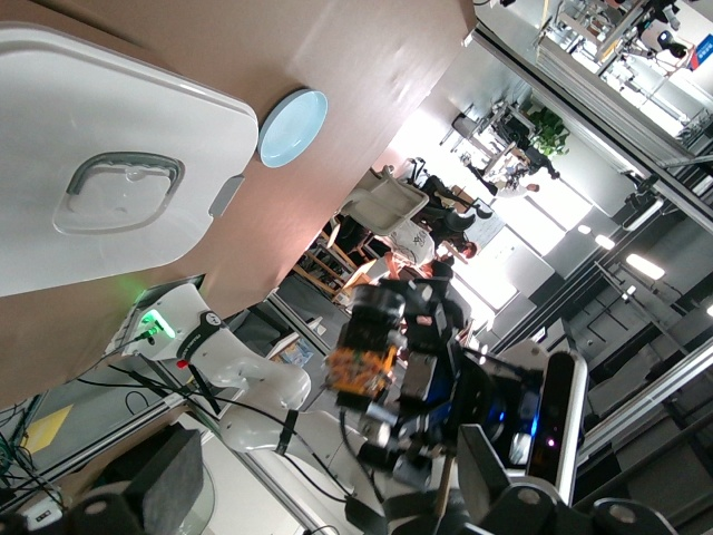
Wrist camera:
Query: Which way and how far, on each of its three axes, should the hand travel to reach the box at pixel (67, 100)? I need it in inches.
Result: The box at pixel (67, 100) is 7.6 in left, 6.6 in up and 5.8 in forward.
